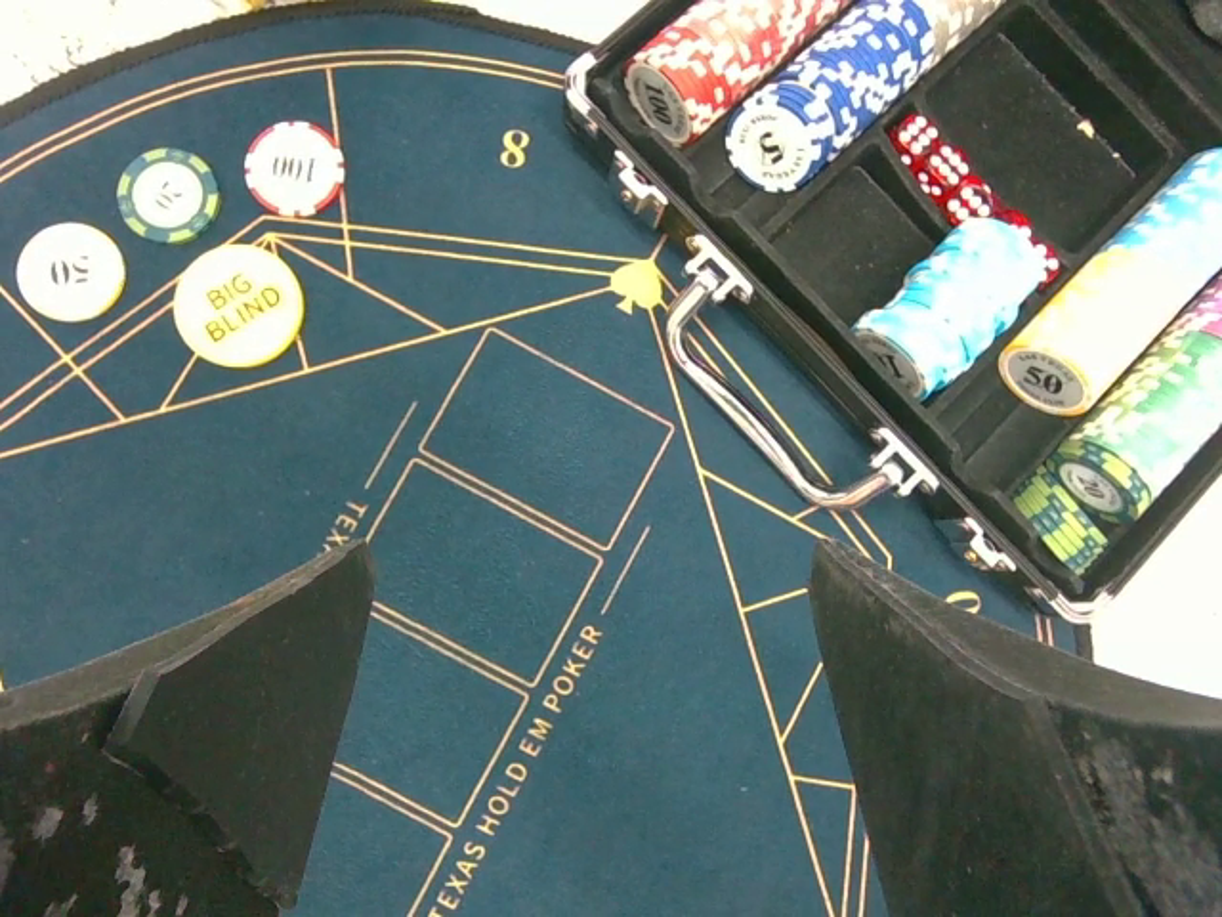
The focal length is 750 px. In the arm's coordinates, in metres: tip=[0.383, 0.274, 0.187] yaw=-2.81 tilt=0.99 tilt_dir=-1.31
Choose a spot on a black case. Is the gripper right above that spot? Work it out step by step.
Black case: pixel (1075, 104)
Where the gripper would land: (568, 557)
Error right in the image ≈ 0.232 m
Error up in the image ≈ 0.201 m
Image right, in the arm's axes = (cos(yaw), sin(yaw)) = (cos(-2.81), sin(-2.81)) = (-0.946, -0.326)
Image up, in the arm's axes = (-sin(yaw), cos(yaw)) = (0.326, -0.946)
Move = error right × image right + error up × image up = 0.232 × (-0.946, -0.326) + 0.201 × (0.326, -0.946) = (-0.154, -0.266) m
Target = tip + move = (0.383, 0.274) + (-0.154, -0.266) = (0.229, 0.008) m
Length of the move = √((-0.154)² + (-0.266)²) = 0.307 m
Lined up (within 0.02 m)? 0.307 ≥ 0.02, so no
